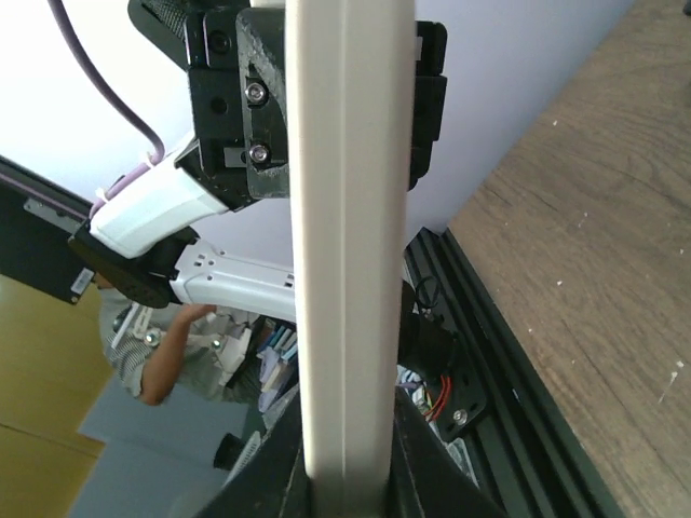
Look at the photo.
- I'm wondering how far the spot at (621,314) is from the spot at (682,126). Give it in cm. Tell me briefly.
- Around 19.0 cm.
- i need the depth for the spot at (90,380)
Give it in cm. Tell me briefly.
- Close to 314.2 cm.
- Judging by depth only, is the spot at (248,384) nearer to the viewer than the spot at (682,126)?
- no
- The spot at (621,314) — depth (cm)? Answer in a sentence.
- It's about 34.1 cm away.
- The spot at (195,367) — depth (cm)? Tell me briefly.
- Looks like 142.0 cm.
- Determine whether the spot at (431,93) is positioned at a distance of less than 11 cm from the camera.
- no
